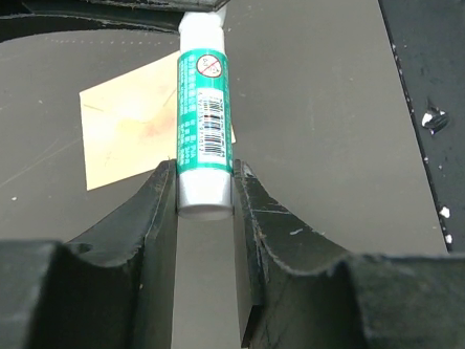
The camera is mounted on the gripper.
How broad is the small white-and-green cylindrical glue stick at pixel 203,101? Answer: Approx. 1.8 cm
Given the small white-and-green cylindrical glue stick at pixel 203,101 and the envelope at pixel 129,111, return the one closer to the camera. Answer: The small white-and-green cylindrical glue stick
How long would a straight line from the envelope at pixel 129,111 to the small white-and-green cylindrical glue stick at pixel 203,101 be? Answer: Approx. 28.3 cm
